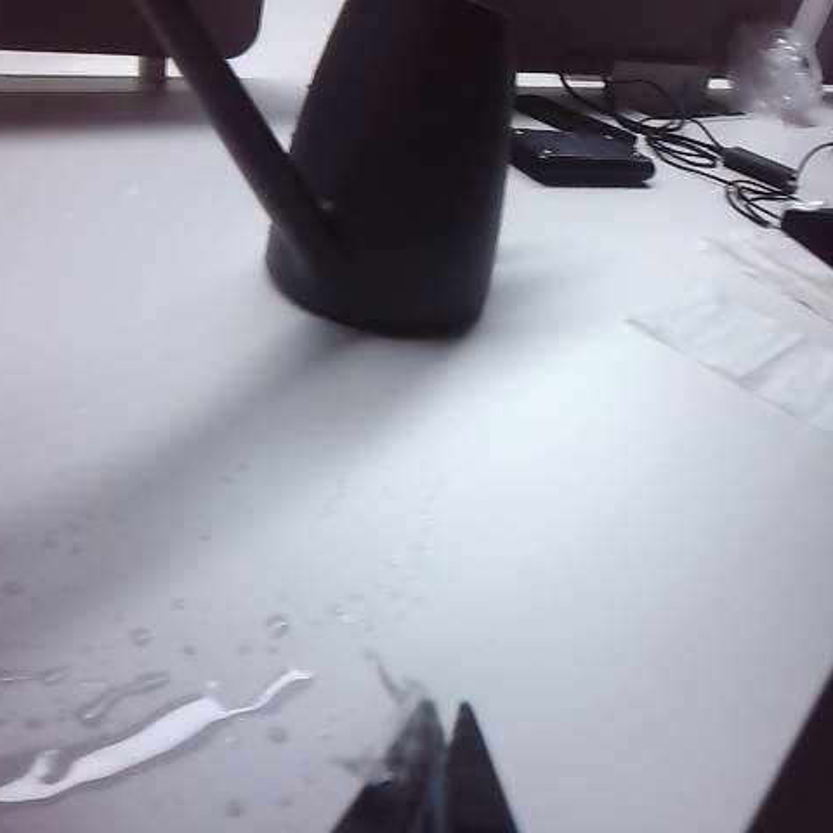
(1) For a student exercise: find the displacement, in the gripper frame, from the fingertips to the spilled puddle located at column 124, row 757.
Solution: left: 10.1cm, down: 11.0cm and forward: 8.1cm
